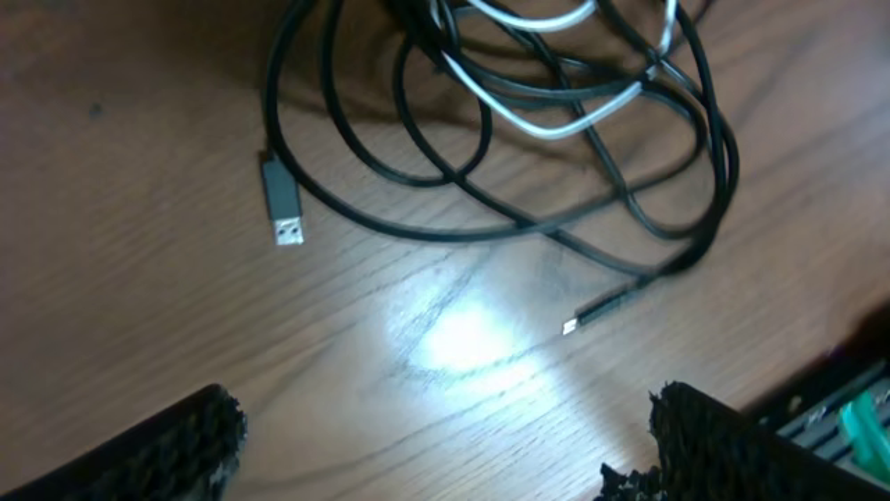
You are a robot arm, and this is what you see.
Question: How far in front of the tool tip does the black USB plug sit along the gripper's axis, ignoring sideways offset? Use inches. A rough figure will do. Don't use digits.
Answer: Five inches

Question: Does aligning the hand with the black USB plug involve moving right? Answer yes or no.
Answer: No

